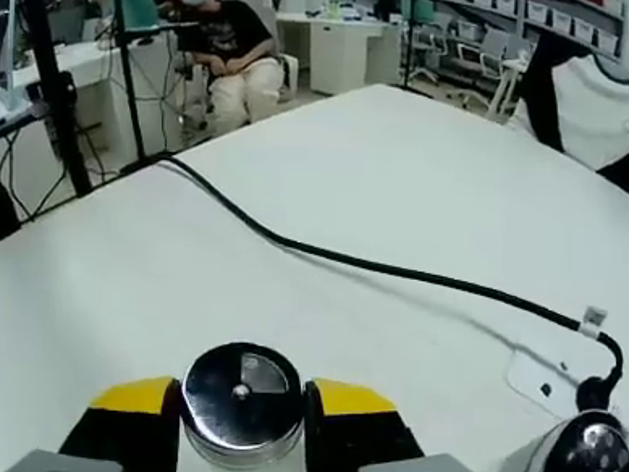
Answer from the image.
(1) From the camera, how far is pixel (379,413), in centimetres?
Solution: 9.2
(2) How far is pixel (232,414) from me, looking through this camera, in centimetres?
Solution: 9.5
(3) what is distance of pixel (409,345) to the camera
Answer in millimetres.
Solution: 293
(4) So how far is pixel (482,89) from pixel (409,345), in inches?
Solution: 167.3
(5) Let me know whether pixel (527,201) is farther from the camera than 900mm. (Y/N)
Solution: N
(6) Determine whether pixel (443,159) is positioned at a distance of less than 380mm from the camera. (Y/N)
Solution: N
